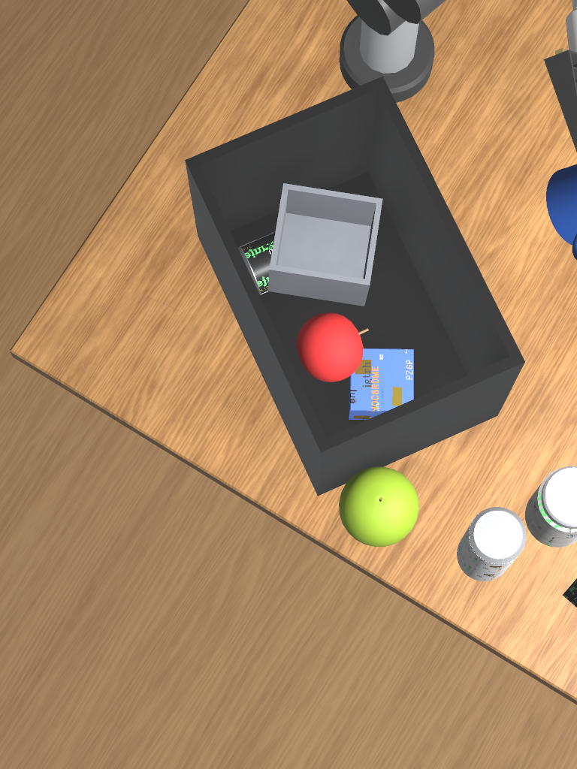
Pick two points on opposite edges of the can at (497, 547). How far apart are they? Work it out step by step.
Physical size ~ 5.1 cm
Edge pixels: (468, 528), (514, 559)
Size in the image = sqrt((514 - 468)**2 + (559 - 528)**2) = 55 px
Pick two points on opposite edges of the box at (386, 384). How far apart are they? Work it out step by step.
Physical size ~ 6.2 cm
Edge pixels: (349, 384), (412, 384)
Size in the image = 412 - 349 = 63 px
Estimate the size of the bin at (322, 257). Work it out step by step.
Physical size ~ 11.0 cm
Edge pixels: (316, 298), (333, 191)
Size in the image = sqrt((333 - 316)**2 + (298 - 191)**2) = 108 px
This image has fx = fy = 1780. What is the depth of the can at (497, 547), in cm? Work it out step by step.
Depth = focal length * physical size / size in the image = 1780 * 5.1 / 55 = 165.1 cm
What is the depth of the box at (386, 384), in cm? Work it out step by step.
Depth = focal length * physical size / size in the image = 1780 * 6.2 / 63 = 175.2 cm
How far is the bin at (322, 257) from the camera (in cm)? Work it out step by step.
Depth = focal length * physical size / size in the image = 1780 * 11.0 / 108 = 181.3 cm
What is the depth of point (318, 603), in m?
2.653
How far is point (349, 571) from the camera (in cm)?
266.5
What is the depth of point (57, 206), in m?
2.802
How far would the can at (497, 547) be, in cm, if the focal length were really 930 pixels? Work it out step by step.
Depth = focal length * physical size / size in the image = 930 * 5.1 / 55 = 86.2 cm
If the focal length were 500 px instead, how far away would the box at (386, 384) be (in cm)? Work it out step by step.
Depth = focal length * physical size / size in the image = 500 * 6.2 / 63 = 49.2 cm
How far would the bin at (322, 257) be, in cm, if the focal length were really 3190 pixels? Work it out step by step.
Depth = focal length * physical size / size in the image = 3190 * 11.0 / 108 = 324.9 cm
